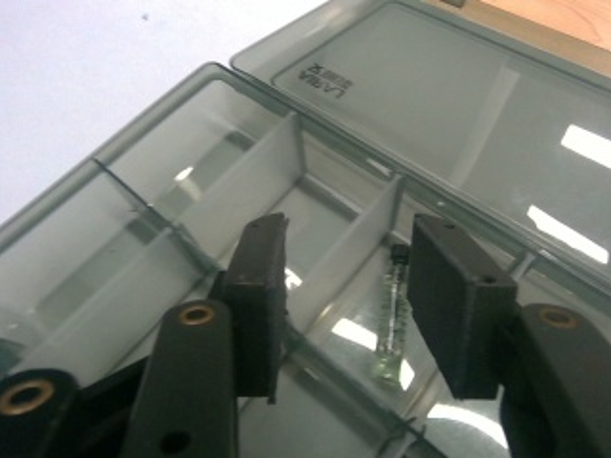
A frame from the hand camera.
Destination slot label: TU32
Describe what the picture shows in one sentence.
Black gripper fingers reach over an open, clear plastic box with divided compartments, one of which holds a small clear vial with a black top.

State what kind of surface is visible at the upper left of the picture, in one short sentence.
It is a plain, pale white surface.

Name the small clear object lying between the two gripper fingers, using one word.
Vial

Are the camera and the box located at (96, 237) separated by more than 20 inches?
no

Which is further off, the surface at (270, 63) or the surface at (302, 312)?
surface at (270, 63)

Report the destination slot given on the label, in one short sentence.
The destination slot is TU32.

